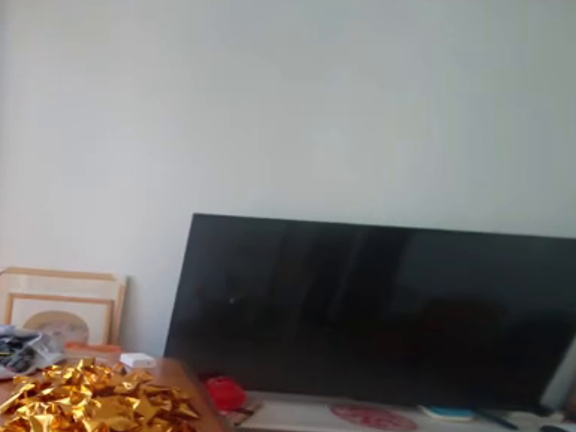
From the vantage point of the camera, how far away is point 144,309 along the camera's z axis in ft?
5.363

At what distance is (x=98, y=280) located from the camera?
1663mm

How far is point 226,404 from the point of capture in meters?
1.448

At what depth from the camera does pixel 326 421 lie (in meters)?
1.540

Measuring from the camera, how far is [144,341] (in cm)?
156.2

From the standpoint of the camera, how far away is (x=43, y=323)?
5.067ft
